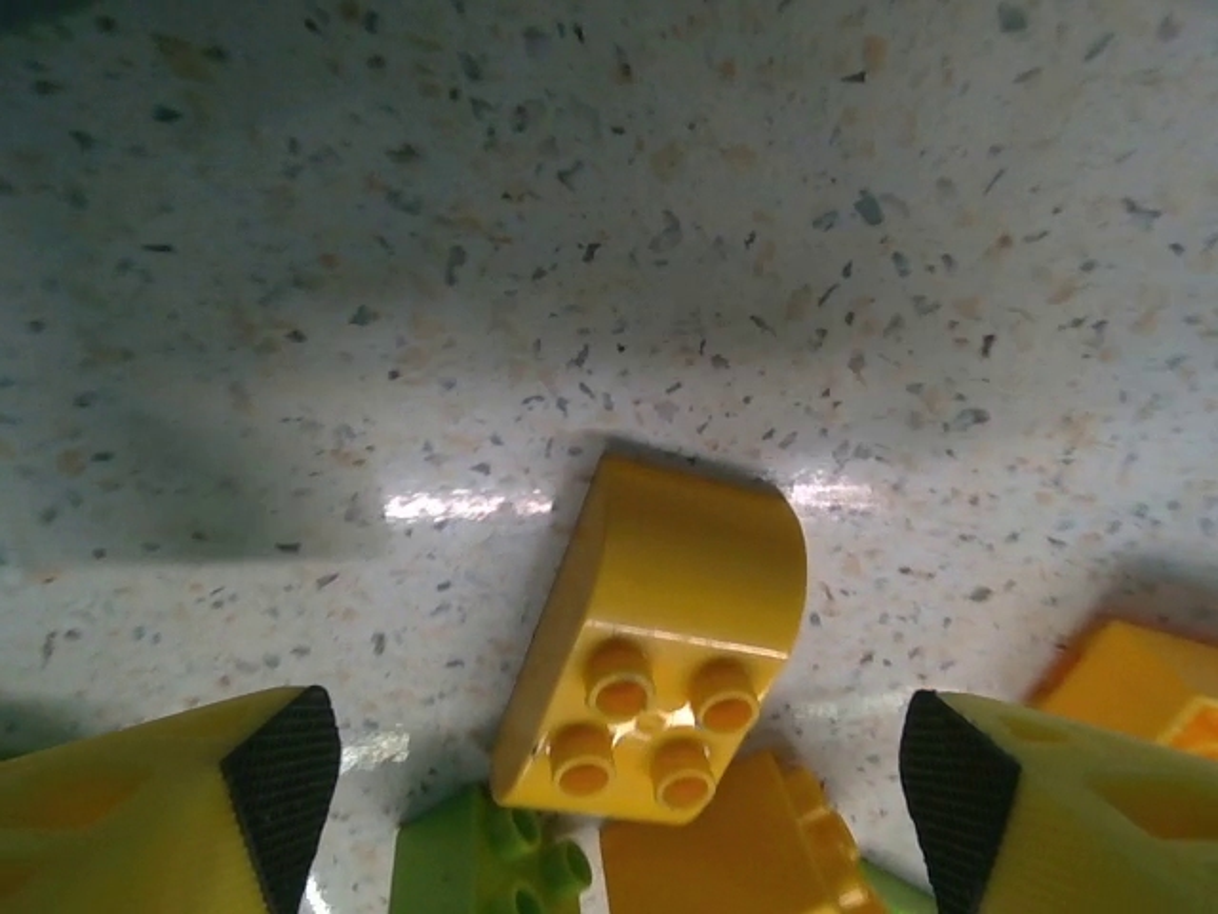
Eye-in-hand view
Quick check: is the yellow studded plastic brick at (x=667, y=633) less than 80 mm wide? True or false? true
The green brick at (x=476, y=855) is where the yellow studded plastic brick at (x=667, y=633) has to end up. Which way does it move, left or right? left
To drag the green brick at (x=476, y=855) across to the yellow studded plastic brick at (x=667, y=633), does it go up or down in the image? up
